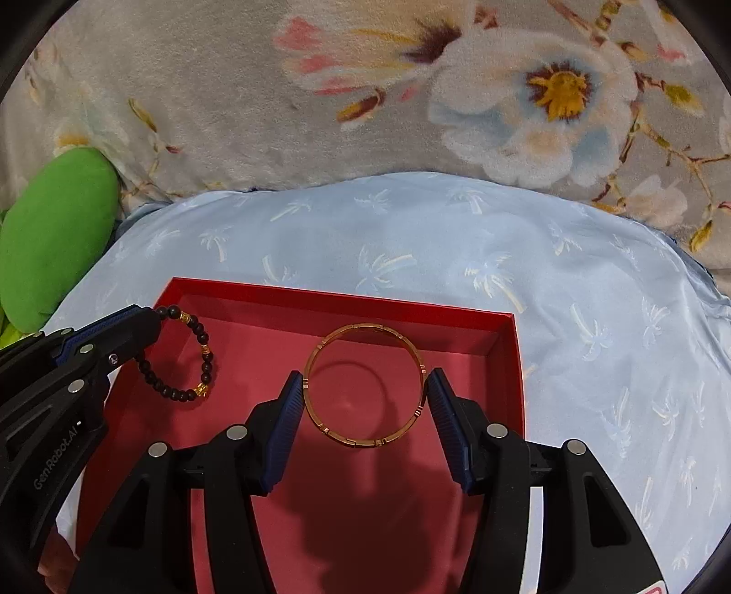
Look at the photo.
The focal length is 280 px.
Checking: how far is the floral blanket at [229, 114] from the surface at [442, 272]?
about 28.7 cm
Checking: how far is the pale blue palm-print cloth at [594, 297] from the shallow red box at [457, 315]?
about 13.9 cm
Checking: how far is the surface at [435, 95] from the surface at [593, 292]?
about 22.4 cm
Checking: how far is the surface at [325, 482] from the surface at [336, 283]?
about 14.2 cm
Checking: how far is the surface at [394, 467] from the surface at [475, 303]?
about 12.5 cm
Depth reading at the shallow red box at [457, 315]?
about 15.4 cm
